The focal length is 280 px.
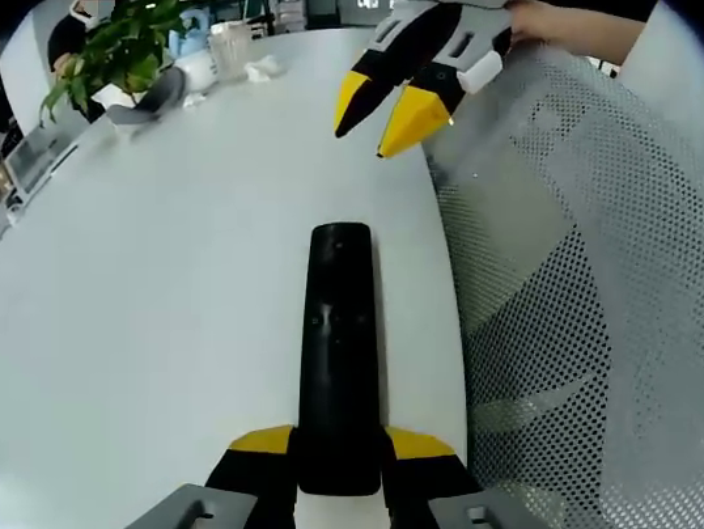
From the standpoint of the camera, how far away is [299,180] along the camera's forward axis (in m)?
0.23

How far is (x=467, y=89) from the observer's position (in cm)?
12.0

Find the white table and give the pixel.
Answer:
(176, 293)

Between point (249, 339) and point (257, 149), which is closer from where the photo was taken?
point (249, 339)

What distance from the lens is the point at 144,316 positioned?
0.15 m

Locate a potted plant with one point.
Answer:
(109, 47)

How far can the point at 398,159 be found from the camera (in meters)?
0.24

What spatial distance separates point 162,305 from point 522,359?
0.24 metres

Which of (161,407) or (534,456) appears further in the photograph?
(161,407)

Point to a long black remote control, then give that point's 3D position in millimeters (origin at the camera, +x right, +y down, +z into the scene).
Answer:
(340,338), at (-5, 33, 119)

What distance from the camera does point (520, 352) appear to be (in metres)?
0.14

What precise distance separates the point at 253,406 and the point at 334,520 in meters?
0.07

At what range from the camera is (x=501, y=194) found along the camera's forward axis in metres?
0.18

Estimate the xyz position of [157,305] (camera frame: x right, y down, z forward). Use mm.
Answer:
(-137, 26, 160)

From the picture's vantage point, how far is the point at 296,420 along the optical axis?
121 millimetres

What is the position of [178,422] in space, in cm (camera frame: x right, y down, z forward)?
(-9.9, 8.8, 11.6)

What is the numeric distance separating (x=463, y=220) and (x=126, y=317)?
271 mm

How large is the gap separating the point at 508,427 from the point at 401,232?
144 millimetres

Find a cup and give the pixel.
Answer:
(229,45)

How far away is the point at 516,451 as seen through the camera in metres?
0.11

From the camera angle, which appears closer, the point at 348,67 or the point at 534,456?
the point at 534,456
